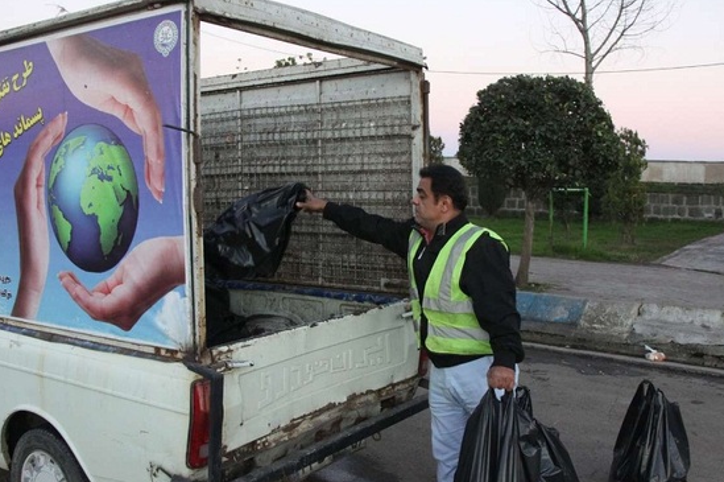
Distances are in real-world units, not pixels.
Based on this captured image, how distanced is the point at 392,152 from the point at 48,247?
6.43 feet

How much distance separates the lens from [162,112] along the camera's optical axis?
8.96 ft

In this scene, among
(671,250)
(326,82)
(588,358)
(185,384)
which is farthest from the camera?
(671,250)

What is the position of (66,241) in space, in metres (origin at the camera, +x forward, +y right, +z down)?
(3.13, -1.31, 0.00)

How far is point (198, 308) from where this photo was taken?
2.73m

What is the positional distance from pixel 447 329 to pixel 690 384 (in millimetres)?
4160

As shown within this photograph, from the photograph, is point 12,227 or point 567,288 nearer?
point 12,227

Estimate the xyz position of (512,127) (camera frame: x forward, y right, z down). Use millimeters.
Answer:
(8936, 1914, -1443)

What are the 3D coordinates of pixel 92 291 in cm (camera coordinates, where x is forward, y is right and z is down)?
(306, -116, 22)

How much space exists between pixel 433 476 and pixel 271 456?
150 centimetres

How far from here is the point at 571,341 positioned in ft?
26.2

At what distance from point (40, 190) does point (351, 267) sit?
1935mm

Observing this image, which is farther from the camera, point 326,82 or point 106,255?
point 326,82

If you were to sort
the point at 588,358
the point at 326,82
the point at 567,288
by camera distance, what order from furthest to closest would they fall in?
the point at 567,288 → the point at 588,358 → the point at 326,82

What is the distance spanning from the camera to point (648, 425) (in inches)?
144

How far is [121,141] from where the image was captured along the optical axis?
287 centimetres

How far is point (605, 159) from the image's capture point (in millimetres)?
8969

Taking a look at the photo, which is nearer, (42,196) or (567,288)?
(42,196)

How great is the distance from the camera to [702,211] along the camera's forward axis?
20.9 m

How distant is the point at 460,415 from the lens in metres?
3.26

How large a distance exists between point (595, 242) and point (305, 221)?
12.8 meters

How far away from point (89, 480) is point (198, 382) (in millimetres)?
820

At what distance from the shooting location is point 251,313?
474cm
